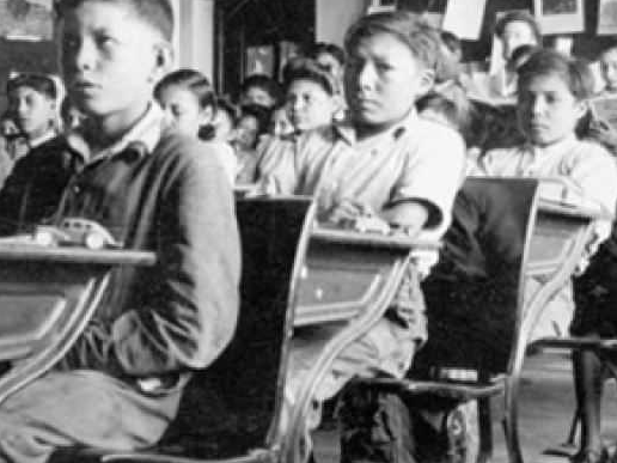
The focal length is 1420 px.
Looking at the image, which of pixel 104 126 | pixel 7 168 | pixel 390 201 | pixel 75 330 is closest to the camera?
pixel 75 330

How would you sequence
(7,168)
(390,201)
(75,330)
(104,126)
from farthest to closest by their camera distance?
(7,168)
(390,201)
(104,126)
(75,330)

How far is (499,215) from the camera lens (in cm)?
264

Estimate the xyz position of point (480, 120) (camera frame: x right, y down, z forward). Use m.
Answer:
(0.56, -0.36, 4.64)

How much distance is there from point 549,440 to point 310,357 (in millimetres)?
2023

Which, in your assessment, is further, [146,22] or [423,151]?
[423,151]

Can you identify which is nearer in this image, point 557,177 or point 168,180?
point 168,180

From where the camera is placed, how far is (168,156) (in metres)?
1.72

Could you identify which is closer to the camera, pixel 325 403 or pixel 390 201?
pixel 390 201

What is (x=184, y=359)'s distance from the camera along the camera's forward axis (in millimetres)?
1648

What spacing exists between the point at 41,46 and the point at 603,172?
3385 mm

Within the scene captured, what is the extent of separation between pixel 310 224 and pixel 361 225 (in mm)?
387

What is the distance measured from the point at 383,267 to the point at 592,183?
1.27 meters

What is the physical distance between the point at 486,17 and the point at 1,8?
207 centimetres

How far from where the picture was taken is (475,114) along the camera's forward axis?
4.64 metres

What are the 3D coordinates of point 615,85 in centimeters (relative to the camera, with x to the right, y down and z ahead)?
(117, -56, 543)

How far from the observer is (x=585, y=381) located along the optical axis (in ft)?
10.9

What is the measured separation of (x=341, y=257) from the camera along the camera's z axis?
2.08 metres

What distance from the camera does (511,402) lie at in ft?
8.59

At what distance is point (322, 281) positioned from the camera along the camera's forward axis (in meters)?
2.05

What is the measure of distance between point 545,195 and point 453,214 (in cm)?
64

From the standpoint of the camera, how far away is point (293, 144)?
285cm

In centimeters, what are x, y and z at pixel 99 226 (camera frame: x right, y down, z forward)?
(-23, -1, 159)
